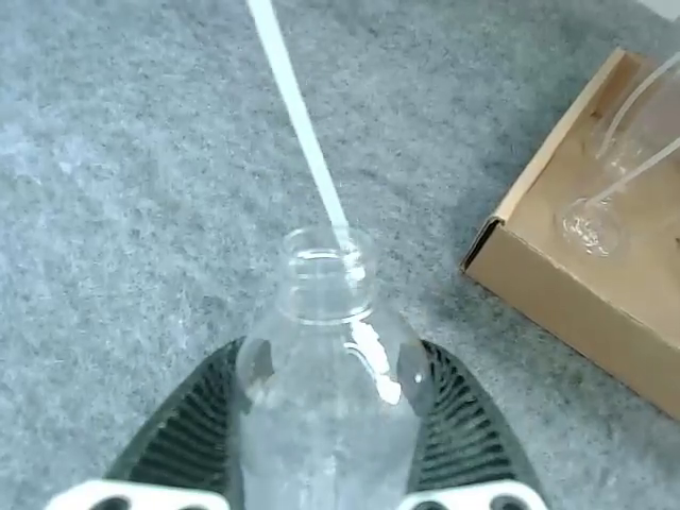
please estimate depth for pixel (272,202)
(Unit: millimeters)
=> Along the camera's viewing axis, pixel (272,202) is 222 mm out.
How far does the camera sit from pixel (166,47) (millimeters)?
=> Pixel (166,47) lies at roughly 266 mm from the camera.
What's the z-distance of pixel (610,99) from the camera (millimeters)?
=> The distance between the lens and pixel (610,99) is 265 mm.
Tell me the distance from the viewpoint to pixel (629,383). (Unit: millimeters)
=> The range from the camera to pixel (629,383) is 194 mm.
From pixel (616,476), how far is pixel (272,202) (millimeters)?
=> The real-world distance between pixel (616,476) and pixel (272,202) is approximately 178 mm.
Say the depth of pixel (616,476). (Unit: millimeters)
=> Pixel (616,476) is at a depth of 179 mm.
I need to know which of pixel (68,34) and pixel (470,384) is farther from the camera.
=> Of the two, pixel (68,34) and pixel (470,384), the farther is pixel (68,34).
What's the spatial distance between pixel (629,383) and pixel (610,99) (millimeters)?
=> Going straight from pixel (629,383) to pixel (610,99) covers 158 mm.
